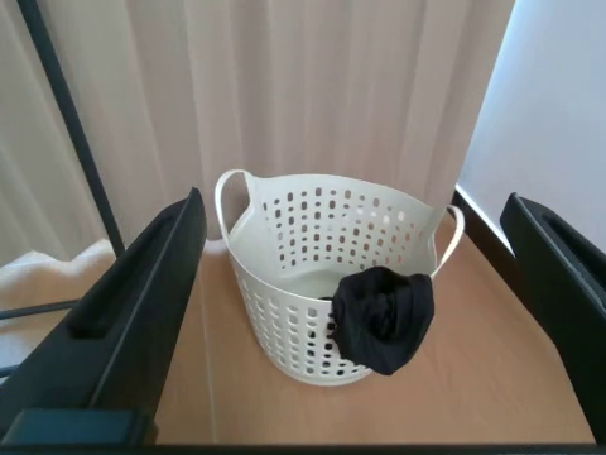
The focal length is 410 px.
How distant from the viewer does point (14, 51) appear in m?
0.859

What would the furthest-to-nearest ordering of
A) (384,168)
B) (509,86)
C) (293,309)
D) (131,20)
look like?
(384,168) > (509,86) > (131,20) > (293,309)

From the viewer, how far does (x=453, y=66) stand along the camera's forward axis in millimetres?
1053

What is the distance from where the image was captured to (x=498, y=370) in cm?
93.0

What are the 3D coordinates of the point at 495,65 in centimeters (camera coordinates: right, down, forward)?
(51.2, -43.2, 104.8)

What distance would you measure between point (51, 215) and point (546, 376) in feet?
4.170

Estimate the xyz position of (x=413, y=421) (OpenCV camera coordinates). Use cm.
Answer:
(23.4, 41.0, 84.1)

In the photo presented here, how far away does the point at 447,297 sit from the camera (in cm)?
109.9

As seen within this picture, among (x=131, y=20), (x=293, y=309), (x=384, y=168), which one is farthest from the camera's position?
(x=384, y=168)

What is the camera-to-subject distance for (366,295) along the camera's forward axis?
2.230 ft

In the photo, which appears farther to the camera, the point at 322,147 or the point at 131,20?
the point at 322,147

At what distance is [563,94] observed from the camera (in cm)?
87.3

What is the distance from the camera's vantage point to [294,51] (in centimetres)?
92.2

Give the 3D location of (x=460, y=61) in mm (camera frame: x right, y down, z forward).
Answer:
(417, -440, 1051)

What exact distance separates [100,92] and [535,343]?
1.182 meters

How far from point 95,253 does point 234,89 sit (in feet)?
2.076

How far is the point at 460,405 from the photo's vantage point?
86.7 cm

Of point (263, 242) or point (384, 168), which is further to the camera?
point (384, 168)

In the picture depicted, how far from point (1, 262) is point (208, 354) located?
0.631 meters

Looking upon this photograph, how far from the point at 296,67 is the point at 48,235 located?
29.96 inches

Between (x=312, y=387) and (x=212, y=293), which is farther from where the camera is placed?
(x=212, y=293)

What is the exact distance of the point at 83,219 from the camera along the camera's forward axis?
1133 millimetres
